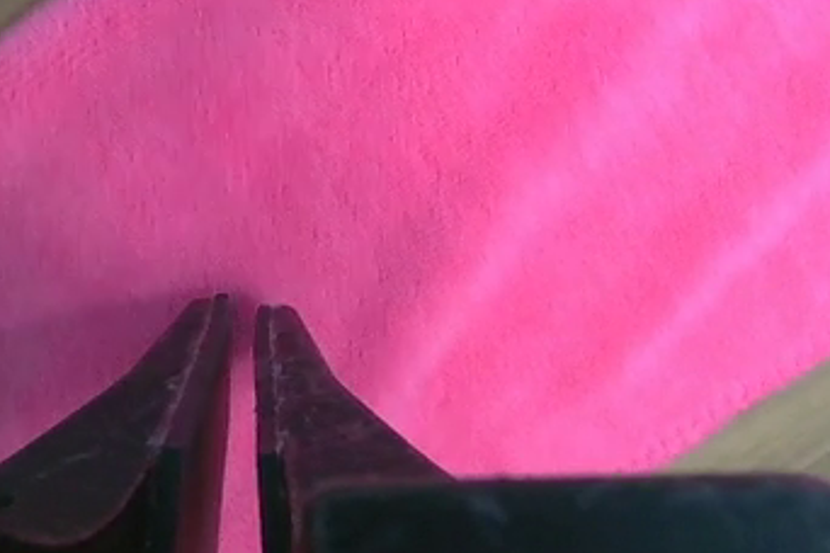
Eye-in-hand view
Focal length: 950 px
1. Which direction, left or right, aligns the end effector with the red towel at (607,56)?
right
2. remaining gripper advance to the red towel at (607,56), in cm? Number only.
3.2
